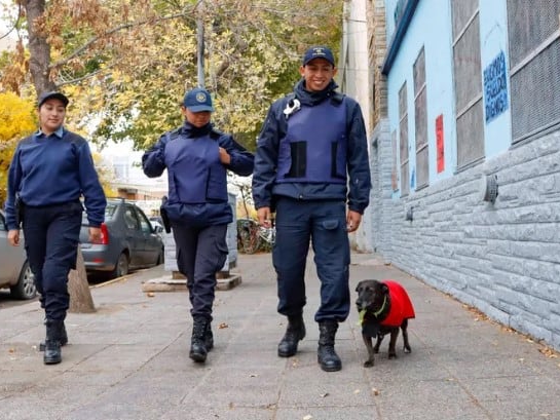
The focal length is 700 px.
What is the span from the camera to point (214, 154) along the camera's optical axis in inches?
193

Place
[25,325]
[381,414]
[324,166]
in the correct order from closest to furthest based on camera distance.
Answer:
[381,414], [324,166], [25,325]

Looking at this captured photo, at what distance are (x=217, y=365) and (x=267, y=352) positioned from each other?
0.48m

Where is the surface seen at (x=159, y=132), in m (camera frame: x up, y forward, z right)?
(2.29, 20.74, -3.58)

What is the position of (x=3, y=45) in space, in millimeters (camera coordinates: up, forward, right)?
(6836, 28856, -11493)

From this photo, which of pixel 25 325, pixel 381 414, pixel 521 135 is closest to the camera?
pixel 381 414

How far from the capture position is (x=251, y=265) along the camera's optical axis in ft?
50.3

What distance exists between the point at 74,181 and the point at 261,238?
1681 cm

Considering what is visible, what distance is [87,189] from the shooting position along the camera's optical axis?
5.15 m

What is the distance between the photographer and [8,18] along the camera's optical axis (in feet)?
27.4

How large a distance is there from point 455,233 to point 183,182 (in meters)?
3.67

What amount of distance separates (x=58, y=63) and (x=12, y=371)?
13.2 feet

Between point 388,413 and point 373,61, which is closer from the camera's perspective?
point 388,413

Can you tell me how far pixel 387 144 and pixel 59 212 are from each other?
32.5ft

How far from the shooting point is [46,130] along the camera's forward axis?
16.9ft

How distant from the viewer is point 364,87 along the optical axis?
18400 mm

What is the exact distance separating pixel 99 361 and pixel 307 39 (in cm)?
1365

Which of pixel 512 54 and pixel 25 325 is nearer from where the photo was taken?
pixel 512 54

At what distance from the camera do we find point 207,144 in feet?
16.1

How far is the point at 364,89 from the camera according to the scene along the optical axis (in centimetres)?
1840

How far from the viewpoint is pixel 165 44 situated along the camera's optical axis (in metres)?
15.4

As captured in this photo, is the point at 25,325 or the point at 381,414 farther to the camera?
the point at 25,325

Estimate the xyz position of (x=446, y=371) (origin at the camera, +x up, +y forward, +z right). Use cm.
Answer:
(-97, 421, 100)
